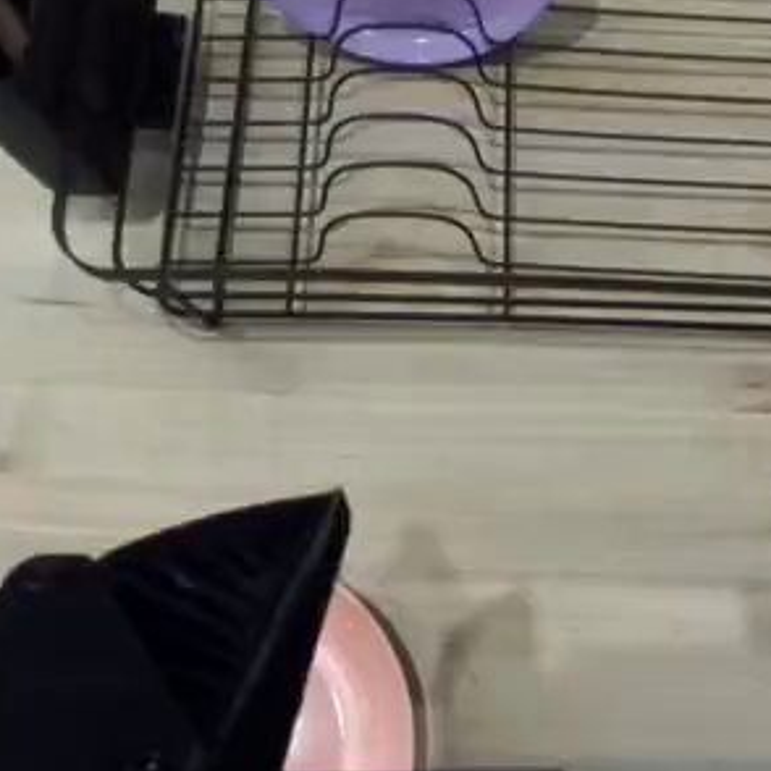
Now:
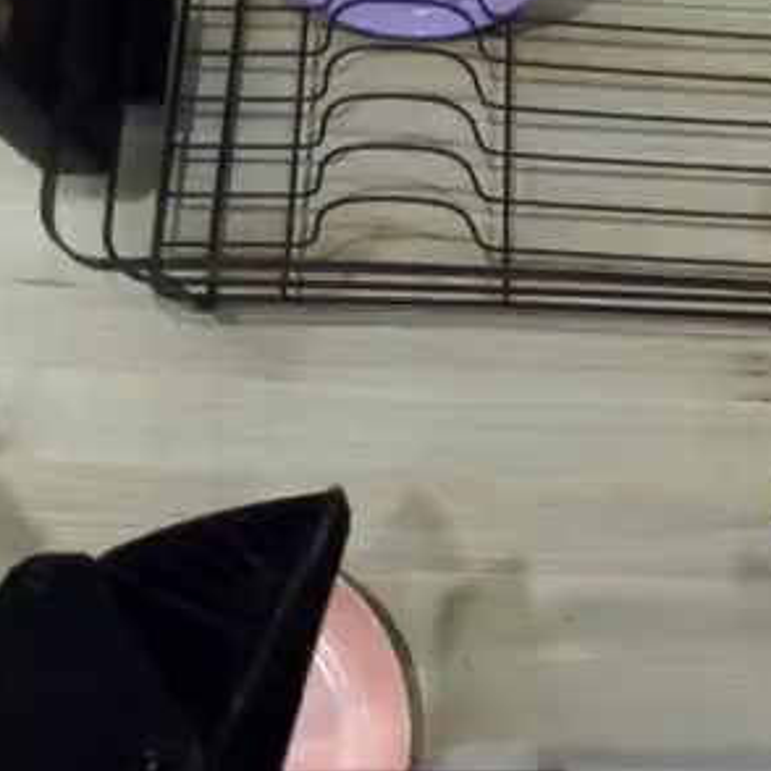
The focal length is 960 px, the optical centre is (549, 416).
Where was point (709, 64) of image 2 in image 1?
[704, 87]
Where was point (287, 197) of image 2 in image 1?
[292, 217]
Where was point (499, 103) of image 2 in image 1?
[499, 125]
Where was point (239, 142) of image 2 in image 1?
[246, 165]
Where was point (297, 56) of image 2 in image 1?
[303, 82]
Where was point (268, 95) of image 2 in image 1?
[275, 120]
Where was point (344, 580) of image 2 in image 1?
[347, 590]
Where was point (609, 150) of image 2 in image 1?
[608, 170]
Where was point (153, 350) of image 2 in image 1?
[160, 367]
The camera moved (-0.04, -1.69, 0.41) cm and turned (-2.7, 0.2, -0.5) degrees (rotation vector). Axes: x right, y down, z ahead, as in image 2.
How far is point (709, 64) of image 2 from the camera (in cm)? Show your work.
Same point in image 1: (704, 87)
Lens distortion: small
With the camera's turn undone = (704, 87) rotated by (2.7, -0.2, 0.5) degrees = (706, 37)
Parallax in y = 37 - 64 = -27 px
Pixels from centre = 37 - 416 = -379 px
Depth = (focal length × move down - pixels from centre × move ahead) / parallax = (960 × (-1.69) - (-379) × 0.41) / (-27) = (-1622.4 - (-155.39)) / (-27) = -1467.01 / (-27) = 54.3 cm
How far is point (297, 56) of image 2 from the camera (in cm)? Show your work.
Same point in image 1: (303, 82)
Lens distortion: small
With the camera's turn undone = (303, 82) rotated by (2.7, -0.2, 0.5) degrees = (298, 28)
Parallax in y = 28 - 56 = -28 px
Pixels from centre = 28 - 416 = -388 px
Depth = (focal length × move down - pixels from centre × move ahead) / parallax = (960 × (-1.69) - (-388) × 0.41) / (-28) = (-1622.4 - (-159.08)) / (-28) = -1463.32 / (-28) = 52.3 cm
